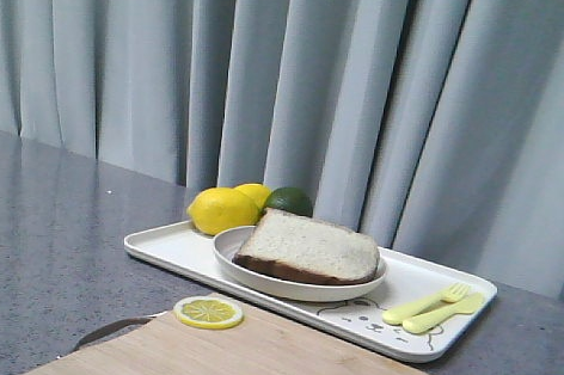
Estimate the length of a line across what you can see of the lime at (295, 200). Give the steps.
Real span ≈ 5.7 cm
Opposite edges: (270, 194), (312, 204)
Apparent span = √((312 - 270)² + (204 - 194)²) = 43 px
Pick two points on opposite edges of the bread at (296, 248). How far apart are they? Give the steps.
Real span ≈ 13.3 cm
Opposite edges: (249, 237), (375, 267)
Apparent span = √((375 - 249)² + (267 - 237)²) = 130 px
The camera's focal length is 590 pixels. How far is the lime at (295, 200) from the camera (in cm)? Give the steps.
Depth = focal length · real span / apparent span = 590 · 5.7 / 43 = 78.2 cm
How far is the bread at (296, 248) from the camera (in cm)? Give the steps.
Depth = focal length · real span / apparent span = 590 · 13.3 / 130 = 60.4 cm
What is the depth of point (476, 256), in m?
0.82
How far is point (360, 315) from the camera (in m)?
0.58
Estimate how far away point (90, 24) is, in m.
1.05
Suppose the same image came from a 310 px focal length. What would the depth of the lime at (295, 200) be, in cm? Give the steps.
Depth = focal length · real span / apparent span = 310 · 5.7 / 43 = 41.1 cm
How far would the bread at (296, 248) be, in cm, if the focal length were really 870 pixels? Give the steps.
Depth = focal length · real span / apparent span = 870 · 13.3 / 130 = 89.0 cm
